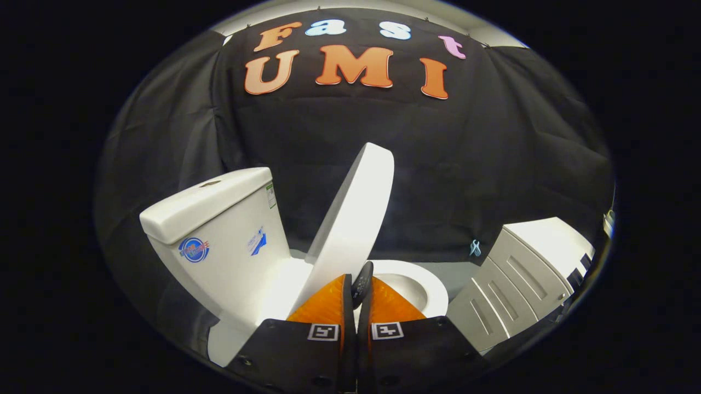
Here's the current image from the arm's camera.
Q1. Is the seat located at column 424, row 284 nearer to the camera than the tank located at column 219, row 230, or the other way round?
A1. The tank

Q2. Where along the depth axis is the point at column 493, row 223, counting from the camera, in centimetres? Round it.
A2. Around 103 cm

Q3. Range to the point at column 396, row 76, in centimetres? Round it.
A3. Around 67 cm

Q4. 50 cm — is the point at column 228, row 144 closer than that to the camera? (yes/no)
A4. No

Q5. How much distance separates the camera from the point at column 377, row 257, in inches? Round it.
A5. Around 45 in

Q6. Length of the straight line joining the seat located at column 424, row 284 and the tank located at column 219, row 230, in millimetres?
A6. Around 525 mm

